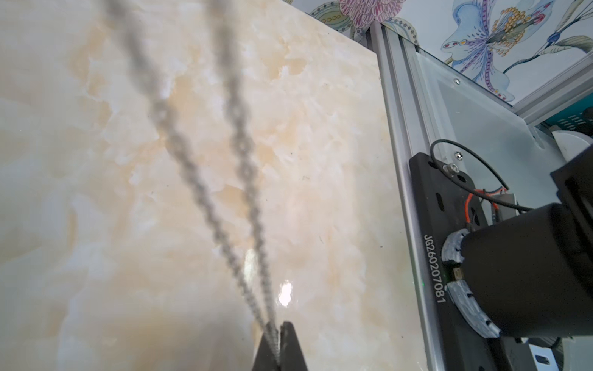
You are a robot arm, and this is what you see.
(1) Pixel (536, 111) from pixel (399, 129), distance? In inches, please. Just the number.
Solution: 13.1
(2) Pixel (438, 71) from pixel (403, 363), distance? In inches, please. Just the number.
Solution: 13.6
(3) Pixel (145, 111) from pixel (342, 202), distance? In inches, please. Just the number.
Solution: 5.1
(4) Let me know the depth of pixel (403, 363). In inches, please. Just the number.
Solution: 5.4
